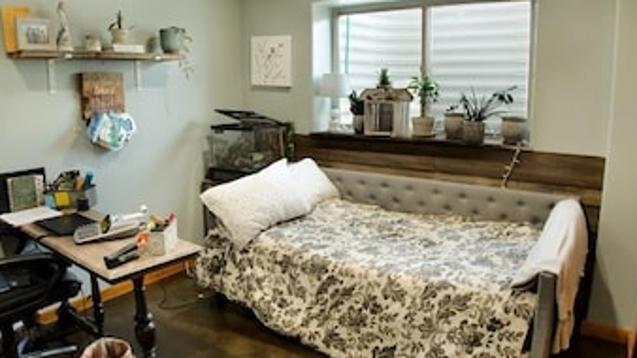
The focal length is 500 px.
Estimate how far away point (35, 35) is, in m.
2.986
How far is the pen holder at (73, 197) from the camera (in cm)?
318.2
